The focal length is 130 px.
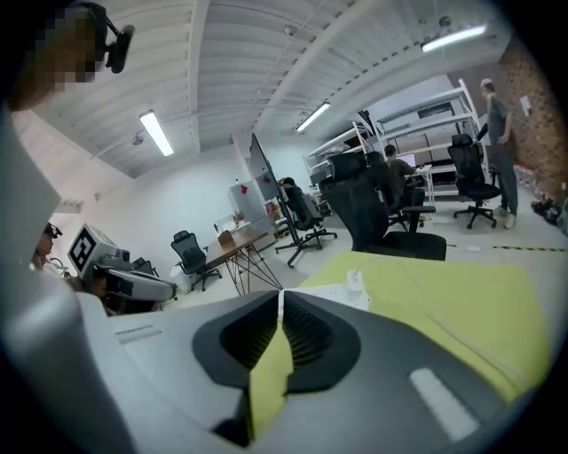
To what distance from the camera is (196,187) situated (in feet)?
8.614

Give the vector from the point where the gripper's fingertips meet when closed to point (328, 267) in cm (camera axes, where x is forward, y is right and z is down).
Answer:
(32.2, 16.1, 9.1)

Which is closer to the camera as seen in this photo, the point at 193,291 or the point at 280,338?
the point at 280,338

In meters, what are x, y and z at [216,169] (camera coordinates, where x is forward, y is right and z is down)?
(2.809, -1.572, -1.291)

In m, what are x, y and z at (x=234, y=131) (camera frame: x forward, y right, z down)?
(2.785, -1.190, -2.289)

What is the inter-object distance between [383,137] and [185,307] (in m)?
4.711

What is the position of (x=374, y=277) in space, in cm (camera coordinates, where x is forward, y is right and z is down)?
(30.4, 24.6, 14.0)

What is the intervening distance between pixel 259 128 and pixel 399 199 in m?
3.248

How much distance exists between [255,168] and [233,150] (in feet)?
5.521

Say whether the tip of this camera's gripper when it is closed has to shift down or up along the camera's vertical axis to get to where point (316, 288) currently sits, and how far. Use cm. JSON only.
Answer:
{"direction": "down", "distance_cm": 11.1}

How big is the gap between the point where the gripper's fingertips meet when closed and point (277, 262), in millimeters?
2090

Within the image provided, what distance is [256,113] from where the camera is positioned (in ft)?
7.911

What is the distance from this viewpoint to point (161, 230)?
7.475 ft

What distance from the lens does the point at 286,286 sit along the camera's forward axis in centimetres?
148.4

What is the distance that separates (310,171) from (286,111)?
188.8 cm

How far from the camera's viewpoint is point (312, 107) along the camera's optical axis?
279.7cm

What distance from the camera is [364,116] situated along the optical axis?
400.5 cm

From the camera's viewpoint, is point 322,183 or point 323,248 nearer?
point 322,183

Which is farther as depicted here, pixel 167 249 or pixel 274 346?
pixel 167 249

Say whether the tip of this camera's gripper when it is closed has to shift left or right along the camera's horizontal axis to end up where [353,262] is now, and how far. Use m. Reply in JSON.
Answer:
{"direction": "right", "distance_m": 0.236}

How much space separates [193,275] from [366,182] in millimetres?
3366

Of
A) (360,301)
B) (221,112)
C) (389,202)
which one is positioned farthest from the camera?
(221,112)

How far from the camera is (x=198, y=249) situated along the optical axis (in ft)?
8.001

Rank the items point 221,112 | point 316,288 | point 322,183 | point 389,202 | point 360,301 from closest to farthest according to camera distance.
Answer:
point 360,301, point 316,288, point 322,183, point 389,202, point 221,112

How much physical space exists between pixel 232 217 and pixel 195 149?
6.784 ft

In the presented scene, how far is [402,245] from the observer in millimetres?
709

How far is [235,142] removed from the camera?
287.5 centimetres
